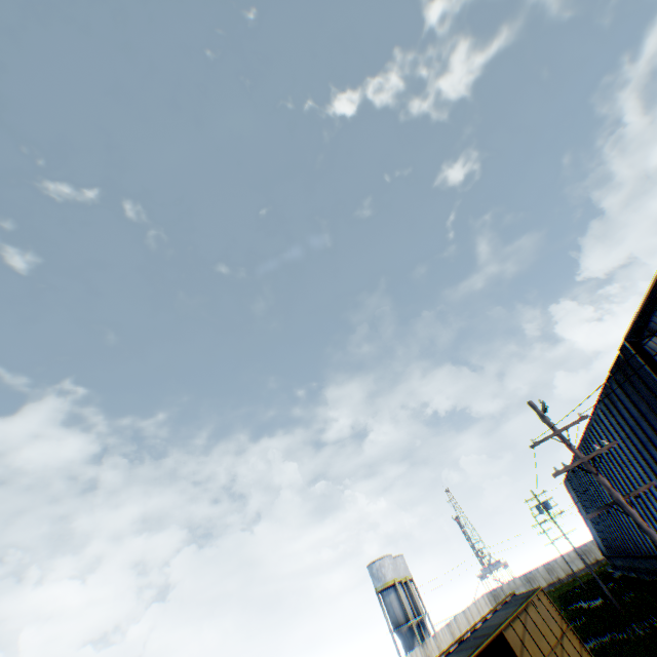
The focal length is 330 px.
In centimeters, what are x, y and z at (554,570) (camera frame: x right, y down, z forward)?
(4143, 4425, 6012)

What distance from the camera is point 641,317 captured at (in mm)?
18109

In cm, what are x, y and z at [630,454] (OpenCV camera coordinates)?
(2091, 870, 2272)

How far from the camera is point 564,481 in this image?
168ft

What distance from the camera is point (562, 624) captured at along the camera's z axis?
52.0 feet

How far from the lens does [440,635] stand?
31641 mm

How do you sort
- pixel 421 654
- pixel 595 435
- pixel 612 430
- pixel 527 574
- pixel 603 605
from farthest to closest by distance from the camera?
pixel 527 574 > pixel 603 605 > pixel 595 435 > pixel 421 654 > pixel 612 430

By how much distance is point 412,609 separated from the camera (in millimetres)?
45469

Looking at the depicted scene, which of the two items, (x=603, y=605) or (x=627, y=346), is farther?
(x=603, y=605)

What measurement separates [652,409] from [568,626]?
38.8 feet

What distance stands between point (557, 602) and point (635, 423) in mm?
39232

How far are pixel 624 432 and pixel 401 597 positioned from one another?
1503 inches

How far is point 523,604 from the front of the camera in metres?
15.5

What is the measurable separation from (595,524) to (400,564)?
90.1 ft

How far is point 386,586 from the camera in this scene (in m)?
45.5

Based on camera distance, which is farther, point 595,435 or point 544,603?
point 595,435

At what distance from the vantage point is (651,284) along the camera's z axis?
18.4m

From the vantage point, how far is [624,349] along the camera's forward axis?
58.9 feet

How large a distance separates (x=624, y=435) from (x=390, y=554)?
38.4m

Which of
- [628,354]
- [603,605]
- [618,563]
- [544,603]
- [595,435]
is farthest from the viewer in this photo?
[618,563]

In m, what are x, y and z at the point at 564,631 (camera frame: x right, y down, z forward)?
(11.11, 14.30, 15.48)

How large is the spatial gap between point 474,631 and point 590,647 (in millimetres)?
14125

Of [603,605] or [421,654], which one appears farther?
[603,605]
